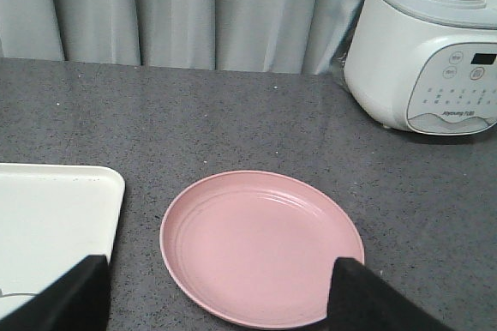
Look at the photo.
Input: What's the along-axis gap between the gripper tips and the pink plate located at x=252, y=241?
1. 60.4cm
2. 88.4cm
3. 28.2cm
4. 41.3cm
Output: 3
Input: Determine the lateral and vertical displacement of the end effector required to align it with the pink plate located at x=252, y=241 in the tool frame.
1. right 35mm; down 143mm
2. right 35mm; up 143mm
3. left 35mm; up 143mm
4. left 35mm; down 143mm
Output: 1
